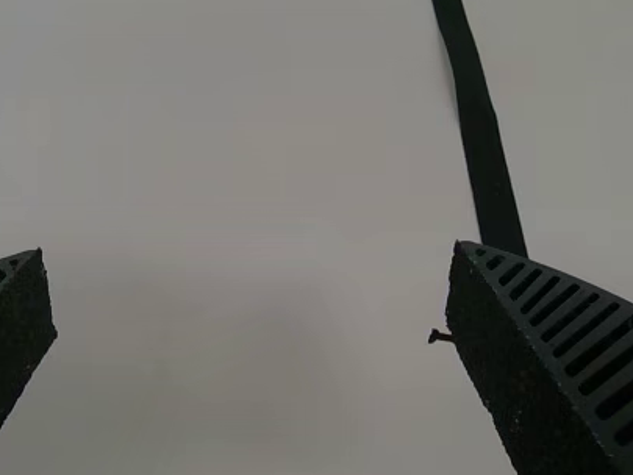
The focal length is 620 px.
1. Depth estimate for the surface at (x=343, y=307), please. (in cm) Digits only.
32.1
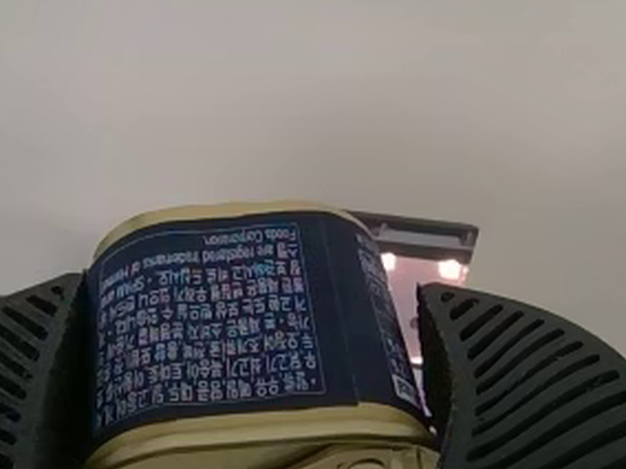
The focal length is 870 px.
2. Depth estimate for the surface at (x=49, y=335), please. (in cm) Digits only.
10.7
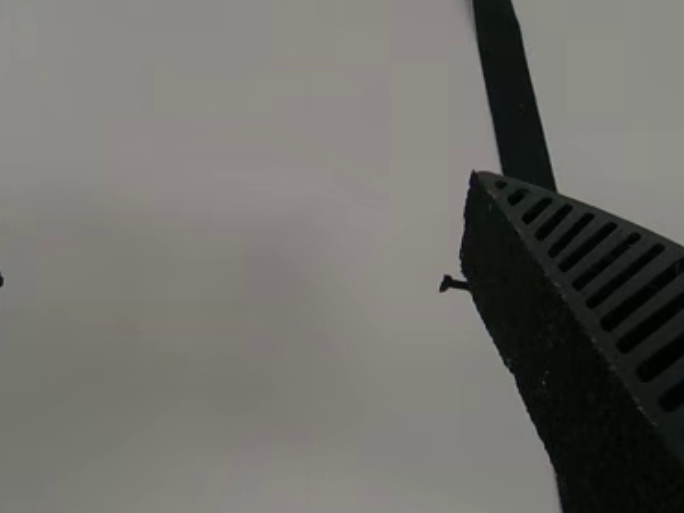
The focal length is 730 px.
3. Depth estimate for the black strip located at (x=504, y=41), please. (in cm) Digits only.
40.5
